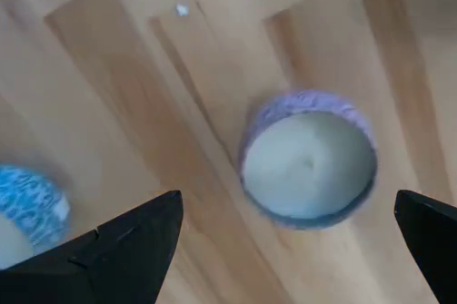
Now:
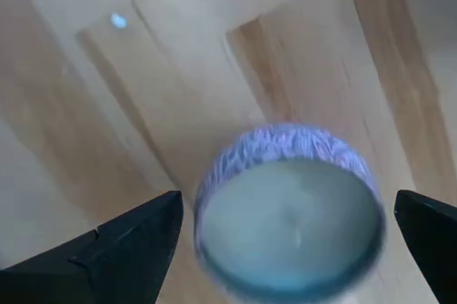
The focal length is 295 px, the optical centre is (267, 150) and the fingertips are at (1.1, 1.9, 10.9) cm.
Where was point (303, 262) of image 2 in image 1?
[315, 196]
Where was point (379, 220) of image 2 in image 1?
[374, 163]
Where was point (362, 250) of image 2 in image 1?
[361, 190]
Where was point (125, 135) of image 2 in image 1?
[182, 99]
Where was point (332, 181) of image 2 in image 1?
[340, 130]
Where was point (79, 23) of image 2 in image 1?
[152, 11]
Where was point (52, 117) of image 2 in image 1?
[126, 84]
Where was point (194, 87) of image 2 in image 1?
[237, 62]
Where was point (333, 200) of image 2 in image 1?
[340, 144]
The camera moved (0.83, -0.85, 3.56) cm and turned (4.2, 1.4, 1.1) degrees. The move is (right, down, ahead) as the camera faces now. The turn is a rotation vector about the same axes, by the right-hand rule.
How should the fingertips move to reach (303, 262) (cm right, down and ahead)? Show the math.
Same point in image 1: (315, 196)
Lens distortion: small
Corrected for the turn = (315, 196) rotated by (-4.2, -1.4, -1.1) degrees = (309, 217)
Disparity in y = 217 - 262 = -45 px
Pixels from centre = 217 - 150 = 67 px
Depth = (focal length * move down - pixels from centre * move ahead) / disparity = (295 * (-0.85) - 67 * 3.56) / (-45) = (-250.75 - 238.52) / (-45) = -489.27 / (-45) = 10.9 cm
Right of the camera = (x - centre x) * depth / focal length = (303 - 267) * 10.9 / 295 = 1.3 cm
Down from the camera = (y - centre y) * depth / focal length = (262 - 150) * 10.9 / 295 = 4.1 cm
Offset = (right, down, depth) - fingertips = (1.3, 4.1, 10.9) - (1.1, 1.9, 10.9) = (0.2, 2.2, 0.0) cm
Would the fingertips close on that exact spot? no
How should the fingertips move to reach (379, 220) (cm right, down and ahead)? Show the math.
Same point in image 1: (374, 163)
Lens distortion: small
Corrected for the turn = (374, 163) rotated by (-4.2, -1.4, -1.1) degrees = (367, 183)
Disparity in y = 183 - 220 = -37 px
Pixels from centre = 183 - 150 = 33 px
Depth = (focal length * move down - pixels from centre * move ahead) / disparity = (295 * (-0.85) - 33 * 3.56) / (-37) = (-250.75 - 117.48) / (-37) = -368.23 / (-37) = 10.0 cm
Right of the camera = (x - centre x) * depth / focal length = (379 - 267) * 10.0 / 295 = 3.8 cm
Down from the camera = (y - centre y) * depth / focal length = (220 - 150) * 10.0 / 295 = 2.4 cm
Offset = (right, down, depth) - fingertips = (3.8, 2.4, 10.0) - (1.1, 1.9, 10.9) = (2.7, 0.5, -0.9) cm
Would the fingertips close on that exact spot? maybe
